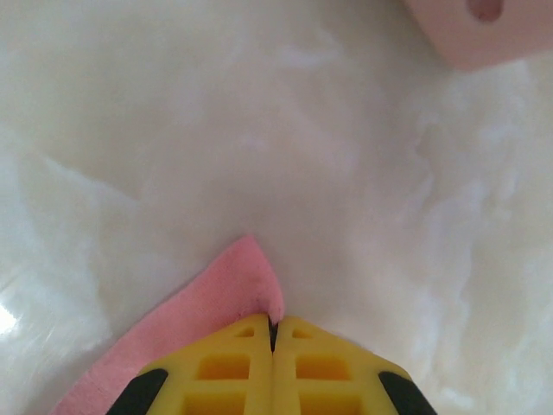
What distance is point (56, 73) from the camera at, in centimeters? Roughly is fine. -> roughly 8 centimeters
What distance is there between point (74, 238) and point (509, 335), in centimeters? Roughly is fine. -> roughly 14 centimeters
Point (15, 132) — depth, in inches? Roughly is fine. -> roughly 3 inches
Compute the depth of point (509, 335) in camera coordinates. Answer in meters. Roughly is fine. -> roughly 0.11 meters
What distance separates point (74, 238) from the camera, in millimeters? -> roughly 83 millimeters
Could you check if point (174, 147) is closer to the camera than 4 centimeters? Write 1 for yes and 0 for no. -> 0
